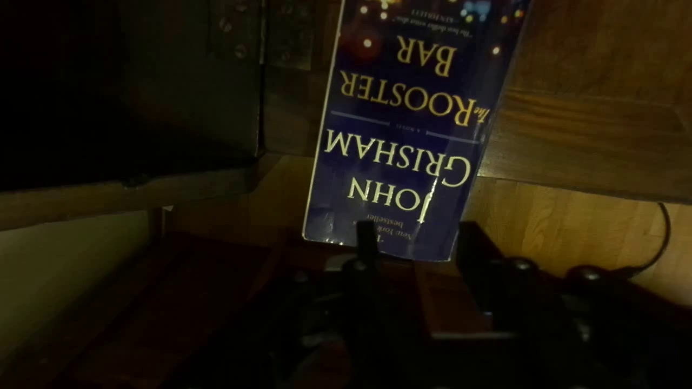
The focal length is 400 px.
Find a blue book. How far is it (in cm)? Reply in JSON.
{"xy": [409, 130], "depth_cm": 24.4}
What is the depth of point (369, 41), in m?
0.229
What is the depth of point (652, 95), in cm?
26.7
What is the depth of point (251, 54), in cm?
25.8
